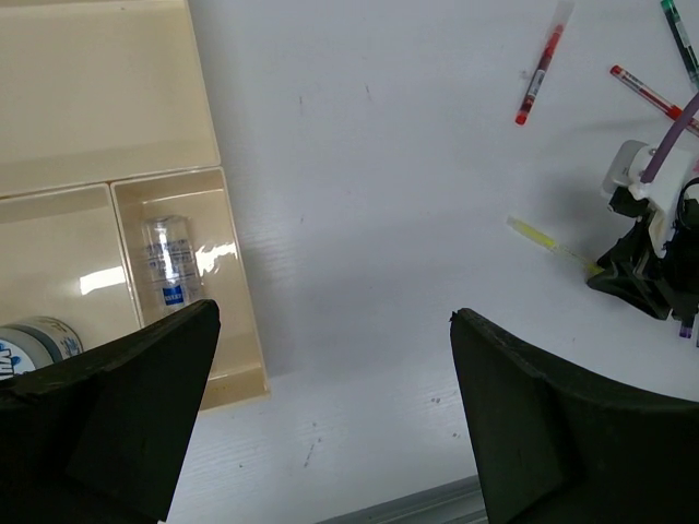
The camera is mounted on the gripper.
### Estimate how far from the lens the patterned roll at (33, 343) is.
about 11.0 inches

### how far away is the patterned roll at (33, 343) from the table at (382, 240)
about 10.9 inches

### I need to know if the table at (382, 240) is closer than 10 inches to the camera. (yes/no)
no

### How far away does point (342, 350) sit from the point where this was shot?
about 15.3 inches

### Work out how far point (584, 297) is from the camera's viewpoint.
about 17.7 inches

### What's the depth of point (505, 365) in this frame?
about 3.8 inches

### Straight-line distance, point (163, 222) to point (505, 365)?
about 11.7 inches

